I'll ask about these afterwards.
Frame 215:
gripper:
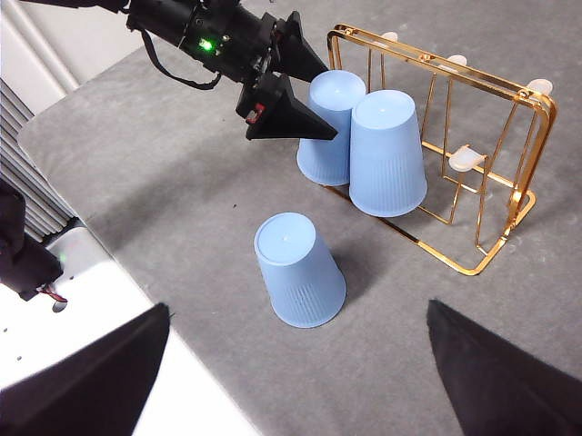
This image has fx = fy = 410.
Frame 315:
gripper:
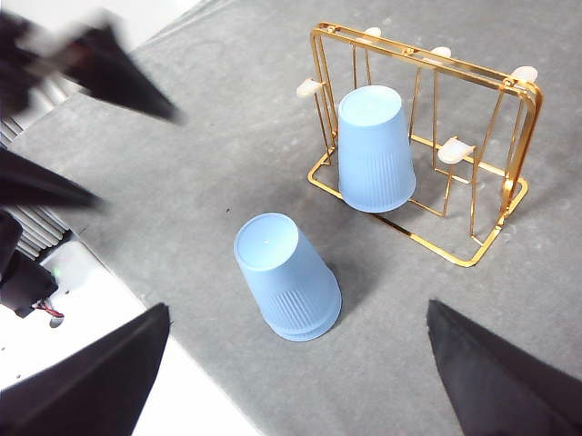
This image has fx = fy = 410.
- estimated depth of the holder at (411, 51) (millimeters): 355
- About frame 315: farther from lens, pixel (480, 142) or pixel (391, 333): pixel (480, 142)
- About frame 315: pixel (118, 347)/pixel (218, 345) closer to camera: pixel (118, 347)
